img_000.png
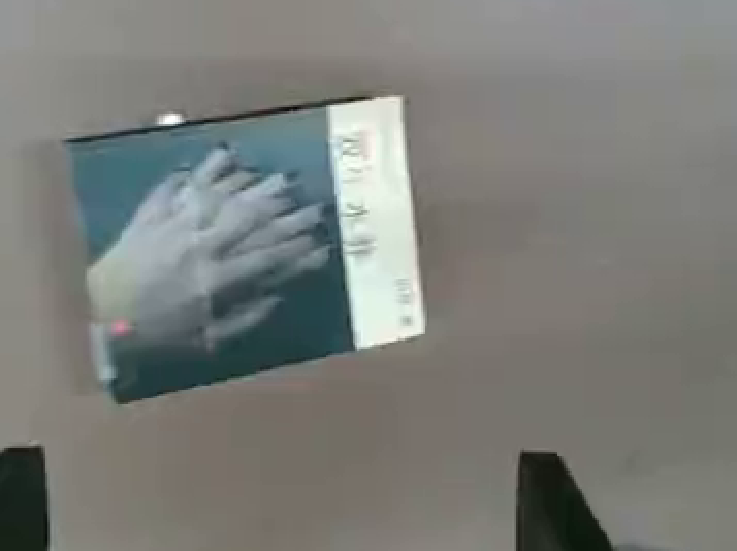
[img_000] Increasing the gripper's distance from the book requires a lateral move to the right.
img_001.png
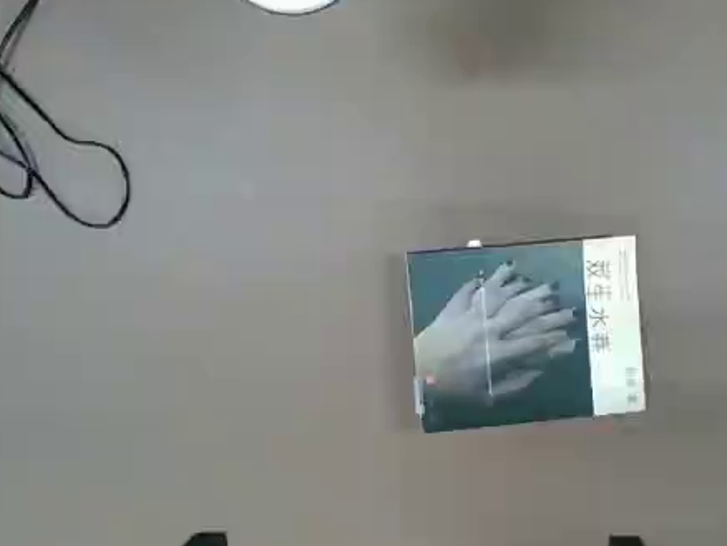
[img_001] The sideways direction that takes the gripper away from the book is left.
